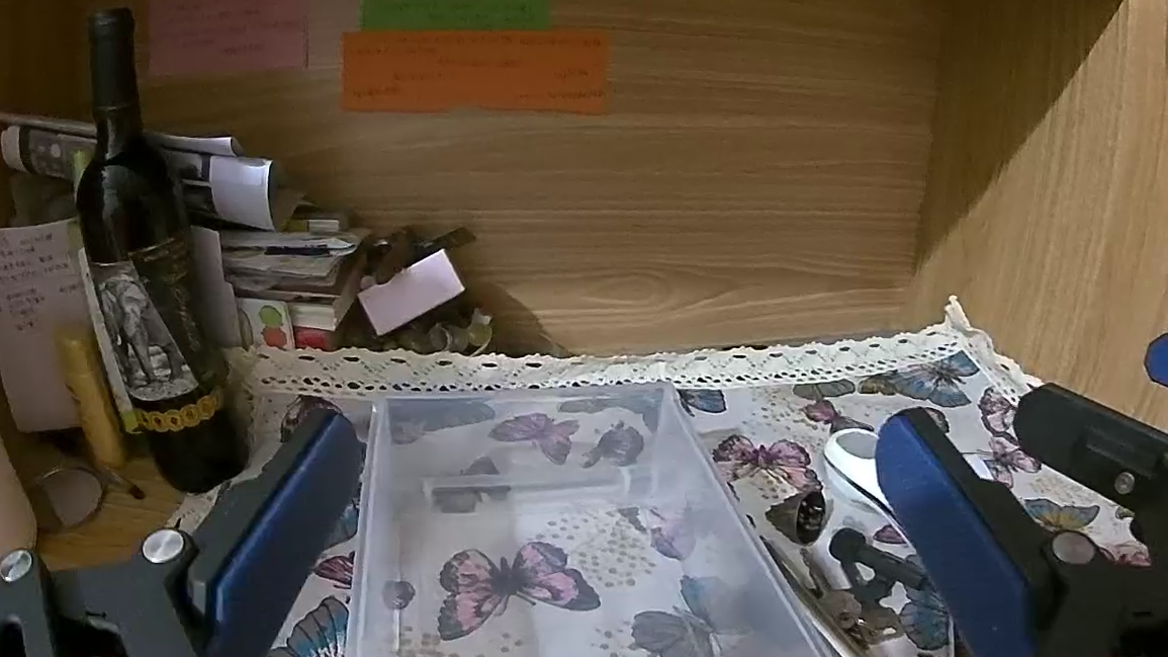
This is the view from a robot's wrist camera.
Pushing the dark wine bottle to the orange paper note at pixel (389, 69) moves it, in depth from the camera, farther
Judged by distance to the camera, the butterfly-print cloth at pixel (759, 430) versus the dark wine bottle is farther.
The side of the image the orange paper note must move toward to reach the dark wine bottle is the left.
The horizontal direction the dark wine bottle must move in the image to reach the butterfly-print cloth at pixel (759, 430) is right.
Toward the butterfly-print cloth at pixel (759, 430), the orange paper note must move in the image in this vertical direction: down.
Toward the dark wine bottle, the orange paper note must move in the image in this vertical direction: down.
